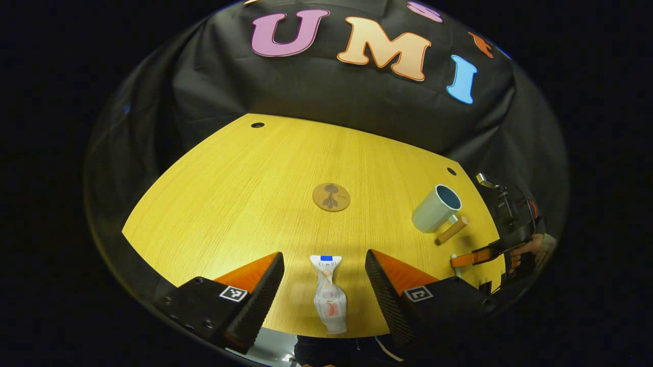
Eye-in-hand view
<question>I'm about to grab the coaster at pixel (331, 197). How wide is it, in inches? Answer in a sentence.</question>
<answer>From the image, the width of the coaster at pixel (331, 197) is estimated at 3.5 in.</answer>
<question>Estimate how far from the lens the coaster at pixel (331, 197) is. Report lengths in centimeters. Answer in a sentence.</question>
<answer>The estimated depth of the coaster at pixel (331, 197) from the camera is 37.7 cm.</answer>
